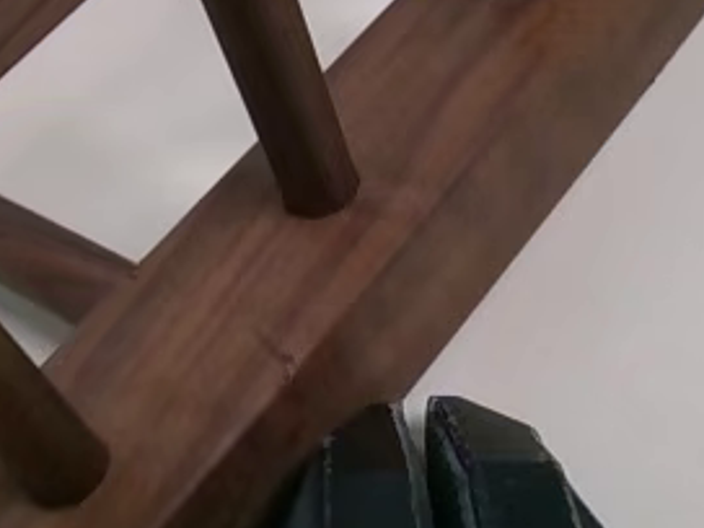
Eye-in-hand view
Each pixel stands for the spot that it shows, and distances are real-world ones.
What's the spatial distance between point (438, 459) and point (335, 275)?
2.0 cm.
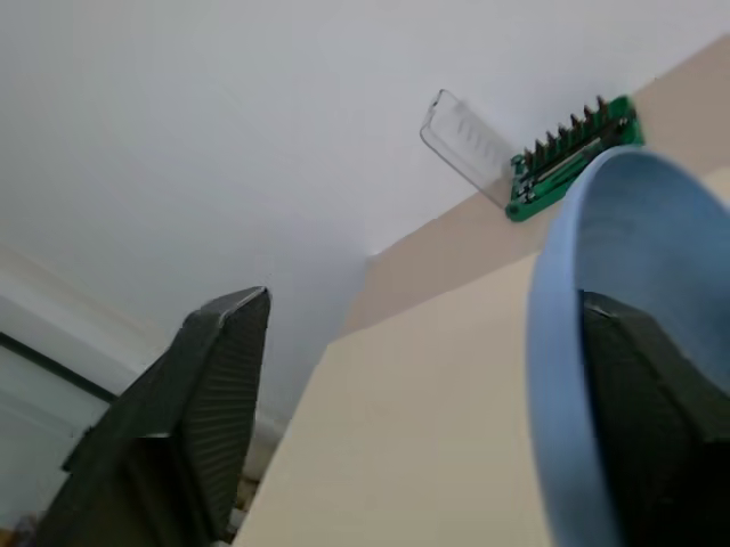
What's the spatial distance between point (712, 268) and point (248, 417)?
16.4 cm.
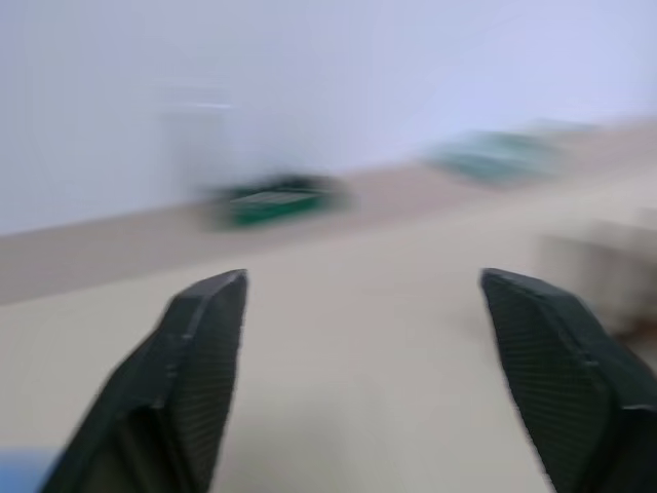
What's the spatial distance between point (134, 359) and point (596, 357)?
7.1 cm.
